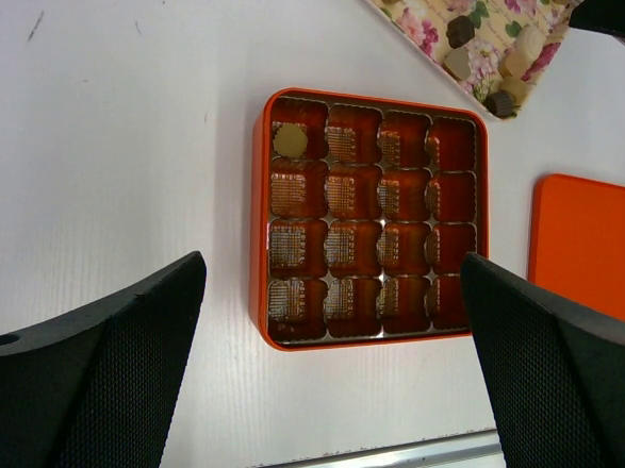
In the camera image, which side of the gripper is the floral tray located at (x=417, y=23) on: left or right?
right
Which side of the frame must the orange grid box located at (x=258, y=224) be shifted toward so it is in line with the gripper?
right
Image-space vertical direction of the orange grid box located at (x=258, y=224) relative to the floral tray located at (x=417, y=23): up or down?
down
